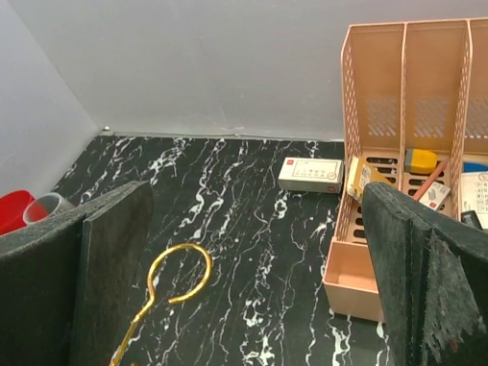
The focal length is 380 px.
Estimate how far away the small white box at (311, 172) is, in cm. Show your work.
Real size ≈ 6.1 cm
Edges: (310, 191), (312, 159)
Apparent size = √((312 - 310)² + (191 - 159)²) = 32 px
Depth = focal length · real size / apparent size = 380 · 6.1 / 32 = 72.4 cm
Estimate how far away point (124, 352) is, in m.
0.56
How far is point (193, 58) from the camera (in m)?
0.78
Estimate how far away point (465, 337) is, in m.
0.07
